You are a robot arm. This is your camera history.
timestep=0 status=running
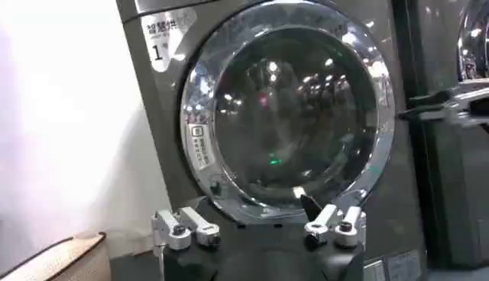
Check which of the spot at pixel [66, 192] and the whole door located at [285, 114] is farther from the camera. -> the spot at pixel [66, 192]
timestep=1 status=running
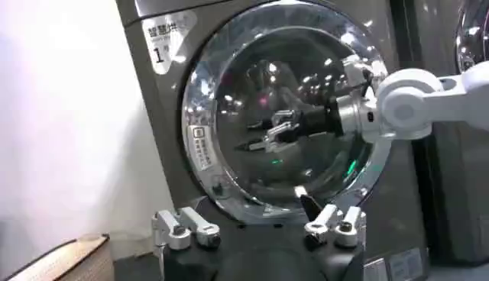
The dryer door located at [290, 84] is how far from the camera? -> ~0.640 m
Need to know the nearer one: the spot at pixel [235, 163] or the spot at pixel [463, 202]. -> the spot at pixel [235, 163]
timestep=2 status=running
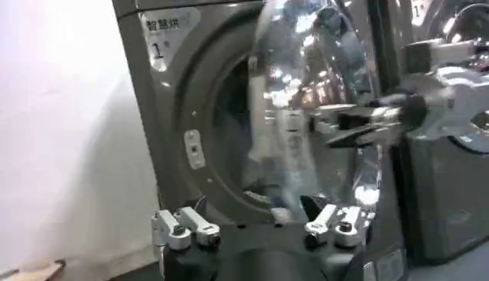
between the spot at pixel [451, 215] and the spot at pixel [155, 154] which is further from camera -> the spot at pixel [451, 215]
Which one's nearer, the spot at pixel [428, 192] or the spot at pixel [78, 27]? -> the spot at pixel [428, 192]
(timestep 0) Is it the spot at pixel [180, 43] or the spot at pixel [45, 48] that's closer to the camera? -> the spot at pixel [180, 43]
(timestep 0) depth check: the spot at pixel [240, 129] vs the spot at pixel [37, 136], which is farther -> the spot at pixel [37, 136]
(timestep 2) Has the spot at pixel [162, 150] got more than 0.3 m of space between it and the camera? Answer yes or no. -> yes
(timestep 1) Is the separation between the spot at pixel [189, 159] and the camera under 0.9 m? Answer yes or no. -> yes
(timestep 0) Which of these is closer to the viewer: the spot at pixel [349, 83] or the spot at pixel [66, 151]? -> the spot at pixel [349, 83]
